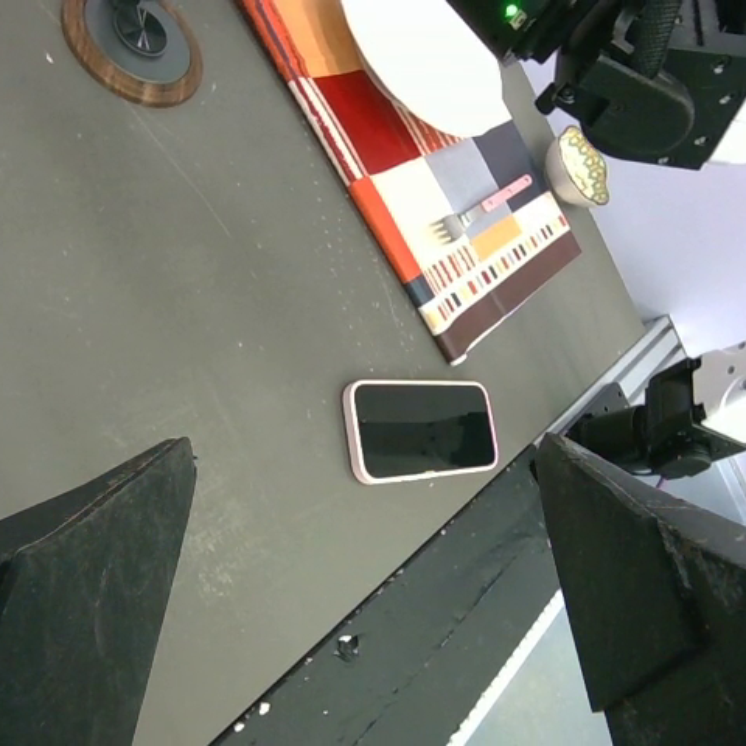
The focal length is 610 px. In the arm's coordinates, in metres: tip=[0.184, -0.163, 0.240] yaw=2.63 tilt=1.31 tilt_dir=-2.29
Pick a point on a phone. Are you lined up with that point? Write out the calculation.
Phone: at (411, 428)
Going straight down, the gripper lands at: (104, 534)
Gap right in the picture ~ 0.212 m
Gap up in the picture ~ 0.094 m
Picture right, in the arm's axes = (cos(yaw), sin(yaw)) = (cos(2.63), sin(2.63)) = (-0.872, 0.490)
Picture up, in the arm's axes = (-sin(yaw), cos(yaw)) = (-0.490, -0.872)
Move = gap right * picture right + gap up * picture up = 0.212 * (-0.872, 0.490) + 0.094 * (-0.490, -0.872) = (-0.231, 0.022) m
Goal = tip + move = (0.184, -0.163) + (-0.231, 0.022) = (-0.047, -0.141) m
Distance to move = sqrt((-0.231)**2 + 0.022**2) = 0.232 m
Lined up (within 0.02 m)? 0.232 >= 0.02, so no
